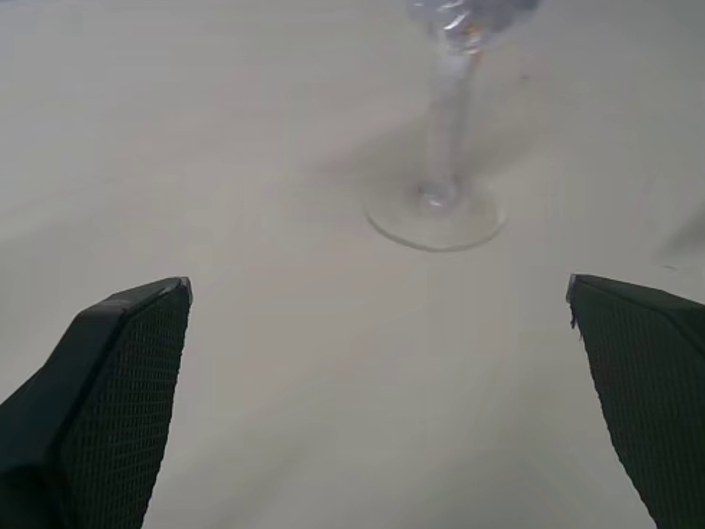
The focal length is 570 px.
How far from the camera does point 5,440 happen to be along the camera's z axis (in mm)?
58

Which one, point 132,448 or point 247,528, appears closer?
point 132,448

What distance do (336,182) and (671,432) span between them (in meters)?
0.229

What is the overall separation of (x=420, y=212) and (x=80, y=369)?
21.8 centimetres

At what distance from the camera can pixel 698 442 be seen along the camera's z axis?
0.069 meters

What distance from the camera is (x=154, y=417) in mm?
80

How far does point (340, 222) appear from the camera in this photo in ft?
0.865

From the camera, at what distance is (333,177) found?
0.291 metres

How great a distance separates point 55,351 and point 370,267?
7.01 inches

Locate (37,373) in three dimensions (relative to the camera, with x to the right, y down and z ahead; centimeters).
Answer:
(-3.8, 1.3, 6.6)

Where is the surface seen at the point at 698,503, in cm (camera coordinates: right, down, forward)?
(4.2, 2.9, 7.0)

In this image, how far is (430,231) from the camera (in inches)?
10.22

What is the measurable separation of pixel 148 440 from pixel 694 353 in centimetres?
7.2

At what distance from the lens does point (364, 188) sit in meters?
0.286

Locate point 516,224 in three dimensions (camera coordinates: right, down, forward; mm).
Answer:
(77, -19, 267)

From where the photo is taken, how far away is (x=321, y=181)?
0.947 ft

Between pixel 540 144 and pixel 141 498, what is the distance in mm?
304

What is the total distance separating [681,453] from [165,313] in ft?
0.245

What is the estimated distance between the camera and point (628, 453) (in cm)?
8.4
